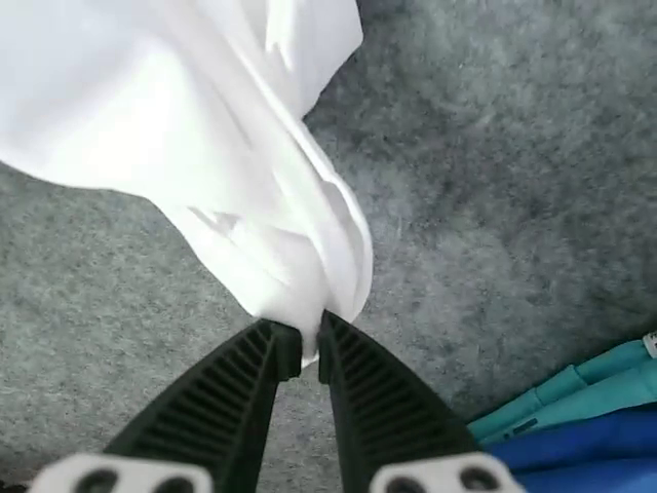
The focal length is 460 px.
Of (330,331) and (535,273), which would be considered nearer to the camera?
(330,331)

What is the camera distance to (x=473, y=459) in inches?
2.96

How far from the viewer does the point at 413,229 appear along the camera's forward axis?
187mm

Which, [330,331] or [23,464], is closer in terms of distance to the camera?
[330,331]

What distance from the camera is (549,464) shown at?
177 millimetres

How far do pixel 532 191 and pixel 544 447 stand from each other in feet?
0.328

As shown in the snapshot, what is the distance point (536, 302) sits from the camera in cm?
20.1

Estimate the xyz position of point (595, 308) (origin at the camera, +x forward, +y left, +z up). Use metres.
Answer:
(0.201, -0.117, -0.028)

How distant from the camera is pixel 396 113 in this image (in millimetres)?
167

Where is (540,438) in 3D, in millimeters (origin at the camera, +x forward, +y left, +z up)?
(187, -86, -78)

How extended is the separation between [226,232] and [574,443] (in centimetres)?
15.2

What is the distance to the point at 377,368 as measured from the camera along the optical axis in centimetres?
10.5

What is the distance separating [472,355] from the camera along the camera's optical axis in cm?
21.5

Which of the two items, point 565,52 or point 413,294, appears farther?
point 413,294

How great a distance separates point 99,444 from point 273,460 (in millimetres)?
94

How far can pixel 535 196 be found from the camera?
0.589ft

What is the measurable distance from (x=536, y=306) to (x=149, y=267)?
0.549 feet

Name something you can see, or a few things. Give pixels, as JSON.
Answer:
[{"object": "white shirt", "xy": [155, 103]}]
